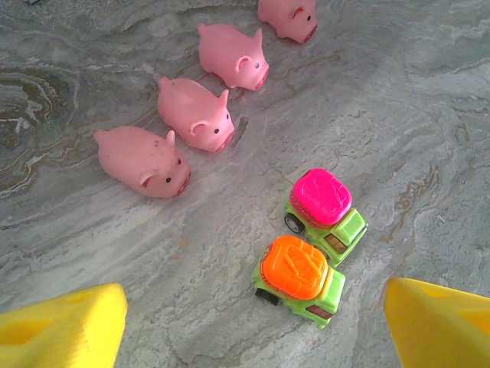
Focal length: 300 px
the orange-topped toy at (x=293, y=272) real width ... 4.2 centimeters
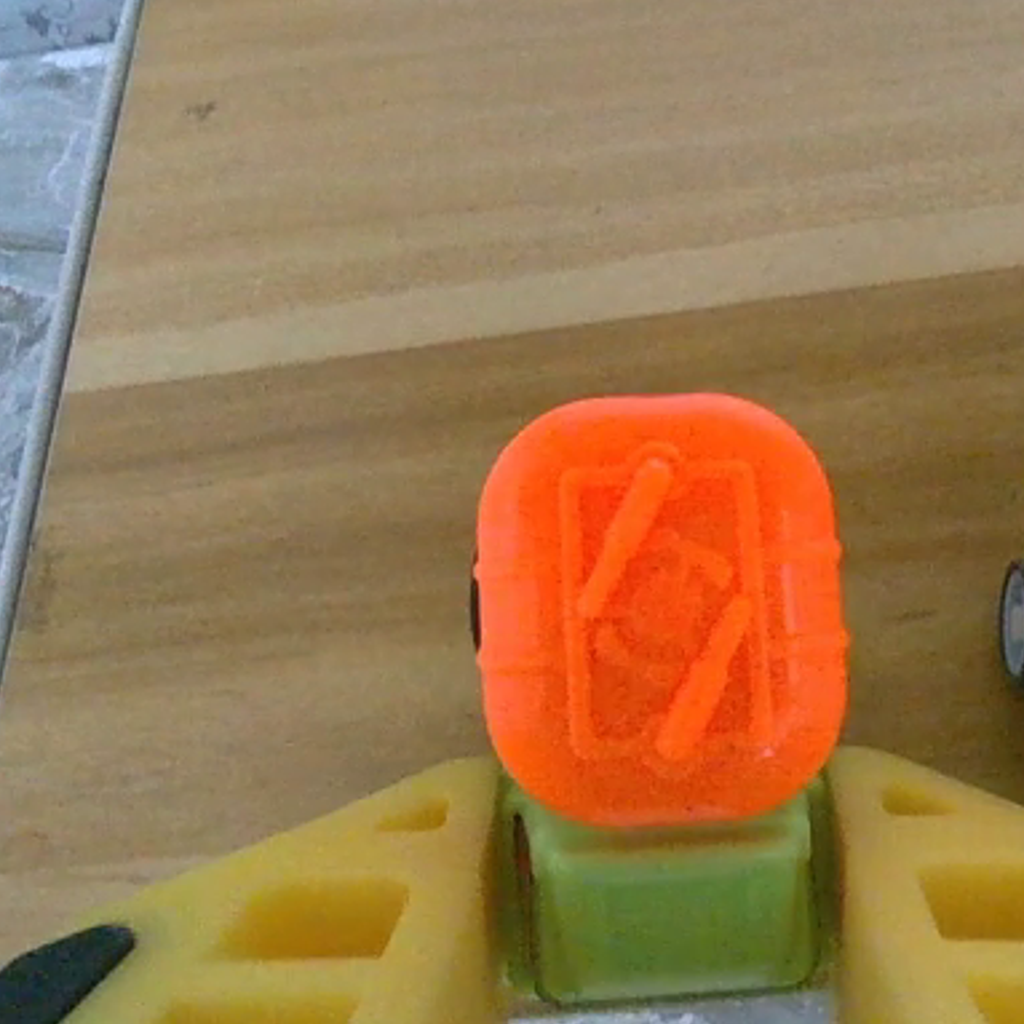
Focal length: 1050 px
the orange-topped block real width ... 2.6 centimeters
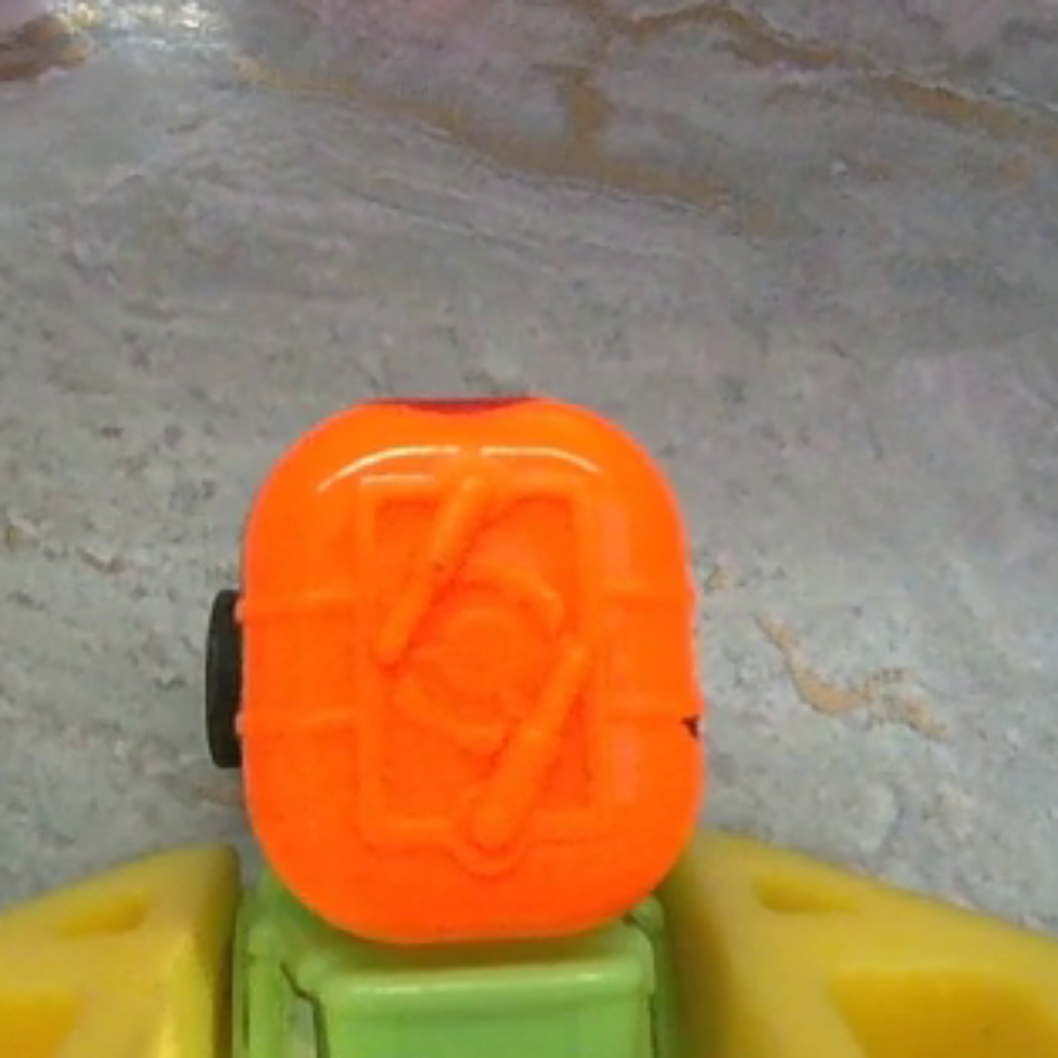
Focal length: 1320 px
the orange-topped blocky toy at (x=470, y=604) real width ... 2.4 centimeters
